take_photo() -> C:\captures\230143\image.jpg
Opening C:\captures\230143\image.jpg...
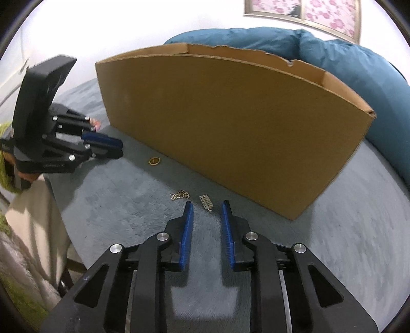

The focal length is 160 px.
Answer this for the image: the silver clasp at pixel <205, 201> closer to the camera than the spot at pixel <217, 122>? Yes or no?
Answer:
No.
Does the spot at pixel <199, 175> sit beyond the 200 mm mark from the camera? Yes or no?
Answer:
No.
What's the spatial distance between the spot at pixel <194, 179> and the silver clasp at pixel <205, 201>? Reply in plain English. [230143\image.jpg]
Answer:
Around 27 mm, point to point.
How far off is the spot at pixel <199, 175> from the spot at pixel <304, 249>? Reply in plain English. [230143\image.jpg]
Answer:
About 114 mm.
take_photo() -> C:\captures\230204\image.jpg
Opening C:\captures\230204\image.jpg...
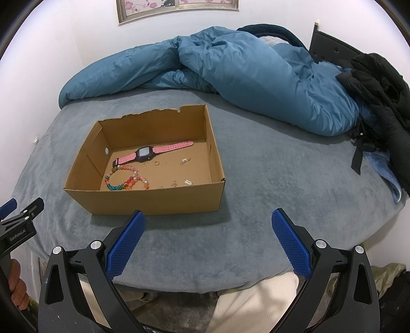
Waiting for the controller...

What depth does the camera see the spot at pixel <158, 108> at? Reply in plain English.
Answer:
I'd say 553 mm.
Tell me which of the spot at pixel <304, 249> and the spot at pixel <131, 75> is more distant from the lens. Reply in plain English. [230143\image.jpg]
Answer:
The spot at pixel <131, 75> sits farther back.
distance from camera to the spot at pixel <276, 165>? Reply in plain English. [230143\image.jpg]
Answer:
Maybe 98 mm.
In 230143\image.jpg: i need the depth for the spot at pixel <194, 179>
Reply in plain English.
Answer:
Around 152 mm.
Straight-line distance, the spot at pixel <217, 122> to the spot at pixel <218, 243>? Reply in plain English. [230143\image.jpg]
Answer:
Approximately 88 mm.
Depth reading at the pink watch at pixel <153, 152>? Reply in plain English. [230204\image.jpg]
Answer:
About 390 mm from the camera.
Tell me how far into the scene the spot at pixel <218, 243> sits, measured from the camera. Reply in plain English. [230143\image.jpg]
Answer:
Its depth is about 110 mm.
